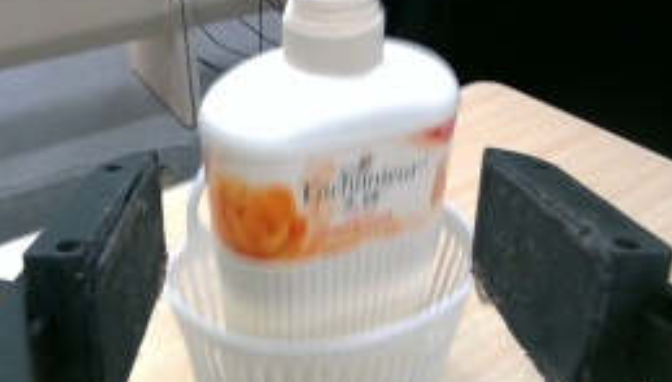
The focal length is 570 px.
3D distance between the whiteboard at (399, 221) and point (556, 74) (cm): not in this picture
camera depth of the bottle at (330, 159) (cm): 19
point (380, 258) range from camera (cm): 22
